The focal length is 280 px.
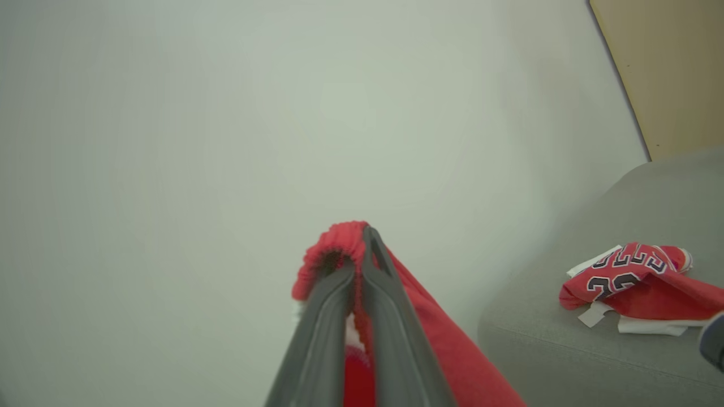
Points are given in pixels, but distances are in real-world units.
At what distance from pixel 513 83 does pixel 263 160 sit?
107.1 cm

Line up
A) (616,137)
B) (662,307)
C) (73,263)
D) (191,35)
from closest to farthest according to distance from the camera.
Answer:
(662,307)
(73,263)
(191,35)
(616,137)

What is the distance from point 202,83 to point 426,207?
76.6 cm

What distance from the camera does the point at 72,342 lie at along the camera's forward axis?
584mm

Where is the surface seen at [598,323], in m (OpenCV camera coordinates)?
(0.428, 0.199, 0.480)

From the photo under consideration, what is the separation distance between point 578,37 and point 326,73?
55.02 inches

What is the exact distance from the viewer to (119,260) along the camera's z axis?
2.061ft

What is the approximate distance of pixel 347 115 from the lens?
87.0cm

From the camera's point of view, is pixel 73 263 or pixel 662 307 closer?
pixel 662 307

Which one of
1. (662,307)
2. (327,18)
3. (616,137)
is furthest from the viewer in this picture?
(616,137)

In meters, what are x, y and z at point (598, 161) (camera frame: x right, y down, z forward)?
(1.168, -0.258, 1.325)

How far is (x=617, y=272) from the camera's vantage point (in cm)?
43.9

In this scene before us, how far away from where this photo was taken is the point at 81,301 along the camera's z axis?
59.5 centimetres

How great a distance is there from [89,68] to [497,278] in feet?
4.576

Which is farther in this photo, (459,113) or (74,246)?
(459,113)

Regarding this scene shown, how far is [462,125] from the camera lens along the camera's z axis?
3.380 ft

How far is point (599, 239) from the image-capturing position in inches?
28.25

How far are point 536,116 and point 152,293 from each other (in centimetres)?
151.3

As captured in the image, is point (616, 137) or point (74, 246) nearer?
point (74, 246)

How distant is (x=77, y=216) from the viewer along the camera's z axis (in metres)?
0.601

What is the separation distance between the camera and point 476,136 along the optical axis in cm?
105.1

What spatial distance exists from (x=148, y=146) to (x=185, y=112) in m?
0.127

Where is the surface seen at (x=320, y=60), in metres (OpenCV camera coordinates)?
(-0.132, -0.482, 0.852)
